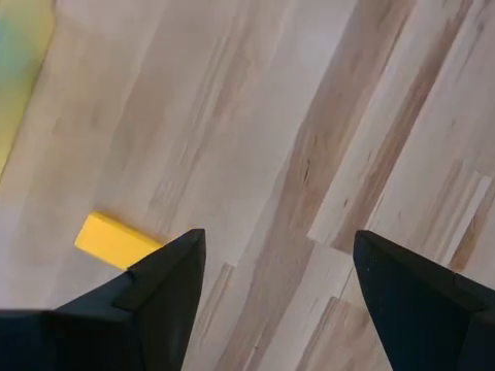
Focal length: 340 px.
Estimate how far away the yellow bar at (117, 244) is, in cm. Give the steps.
Actual size: about 3.4 cm
Endpoints: (108, 264), (127, 226)
Apparent size = sqrt((127 - 108)^2 + (264 - 226)^2) = 42 px
Depth = focal length * actual size / apparent size = 340 * 3.4 / 42 = 27.5 cm
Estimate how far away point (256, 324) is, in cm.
29.1
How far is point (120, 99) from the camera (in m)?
0.259
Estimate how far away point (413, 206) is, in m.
0.288
